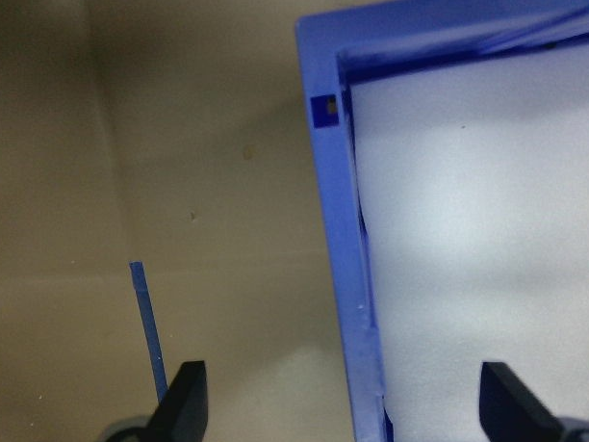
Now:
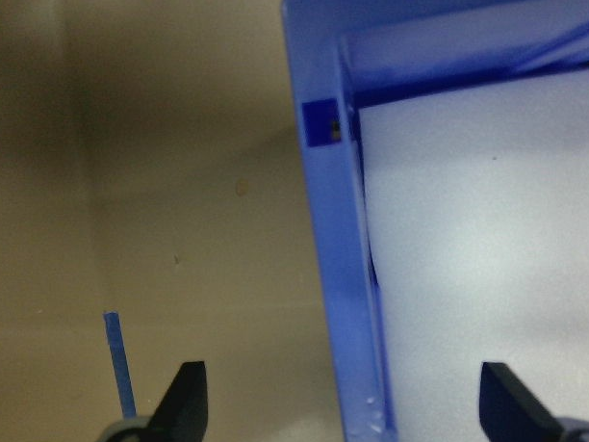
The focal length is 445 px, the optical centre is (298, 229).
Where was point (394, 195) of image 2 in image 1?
[380, 157]
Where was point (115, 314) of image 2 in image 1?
[140, 263]
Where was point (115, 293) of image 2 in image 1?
[139, 244]
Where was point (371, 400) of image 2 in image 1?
[363, 310]
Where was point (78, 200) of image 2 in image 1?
[103, 164]
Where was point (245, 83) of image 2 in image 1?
[251, 59]
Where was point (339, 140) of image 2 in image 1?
[342, 124]
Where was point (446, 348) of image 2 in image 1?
[421, 284]
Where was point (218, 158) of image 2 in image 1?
[228, 126]
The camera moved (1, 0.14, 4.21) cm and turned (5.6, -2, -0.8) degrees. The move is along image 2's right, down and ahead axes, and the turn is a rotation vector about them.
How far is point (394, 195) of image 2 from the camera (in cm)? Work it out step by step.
Same point in image 1: (380, 157)
Lens distortion: small
Corrected for the turn = (380, 157) rotated by (-5.6, 2, 0.8) degrees = (396, 202)
Shift in y = 202 − 195 = 7 px, too small to triangulate
Depth ≈ 22.2 cm
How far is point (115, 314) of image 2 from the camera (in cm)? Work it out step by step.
Same point in image 1: (140, 263)
Lens distortion: small
Corrected for the turn = (140, 263) rotated by (-5.6, 2, 0.8) degrees = (155, 304)
Shift in x = 155 − 115 = 40 px
Pixels from centre = 155 − 298 = -143 px
Depth = (focal length × move right − pixels from centre × move ahead) / shift = (445 × 1 − (-143) × 4.21) / 40 = (445 − (-602.03)) / 40 = 1047.03 / 40 = 26.2 cm
